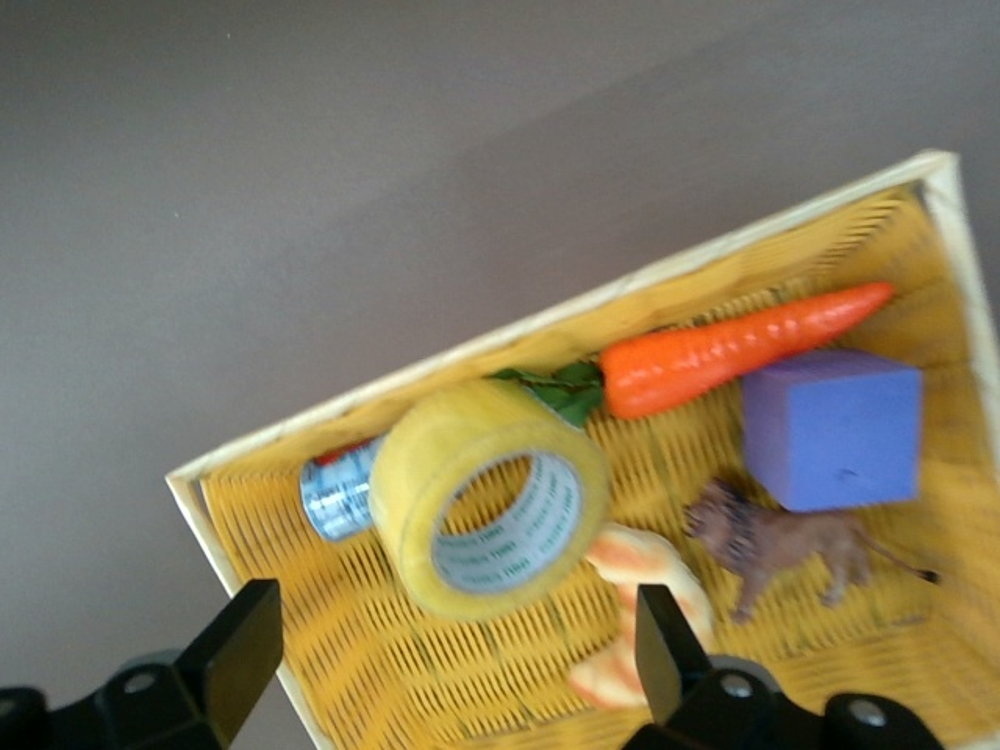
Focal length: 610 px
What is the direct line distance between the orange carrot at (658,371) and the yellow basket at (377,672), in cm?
26.4 centimeters
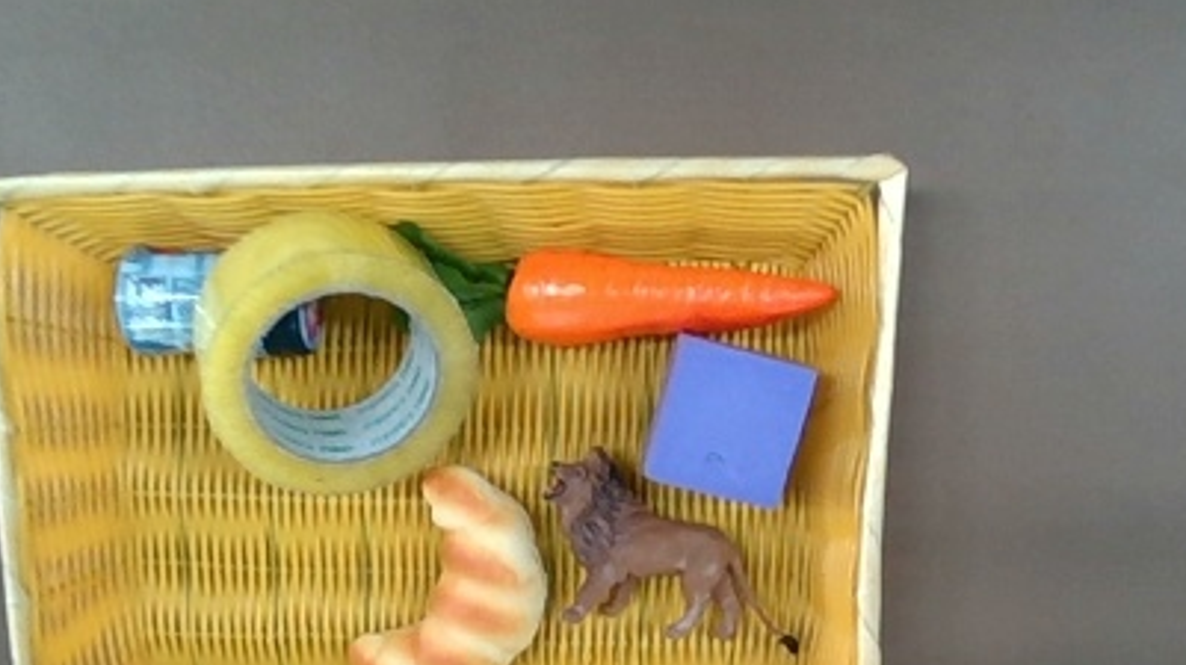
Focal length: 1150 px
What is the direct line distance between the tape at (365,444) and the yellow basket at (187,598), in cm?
13.9 centimeters
